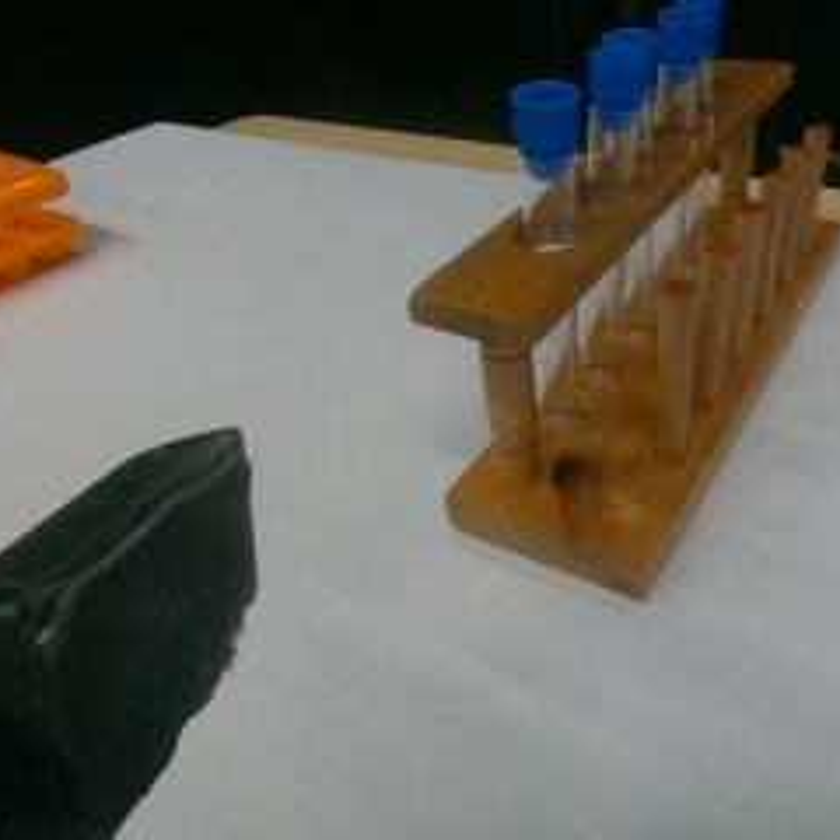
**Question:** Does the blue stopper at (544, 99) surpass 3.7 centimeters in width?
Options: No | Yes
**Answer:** No

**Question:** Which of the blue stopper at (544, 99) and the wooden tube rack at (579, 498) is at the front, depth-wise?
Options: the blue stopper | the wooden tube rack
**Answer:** the blue stopper

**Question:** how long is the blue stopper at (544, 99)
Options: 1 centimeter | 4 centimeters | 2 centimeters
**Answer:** 2 centimeters

